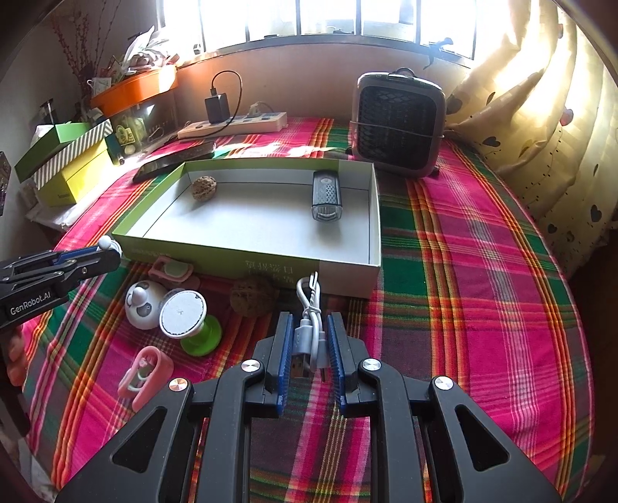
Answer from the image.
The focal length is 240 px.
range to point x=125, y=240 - 0.172 meters.
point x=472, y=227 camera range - 0.216 meters.
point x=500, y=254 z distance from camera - 0.188 meters.
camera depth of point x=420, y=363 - 0.130 meters.
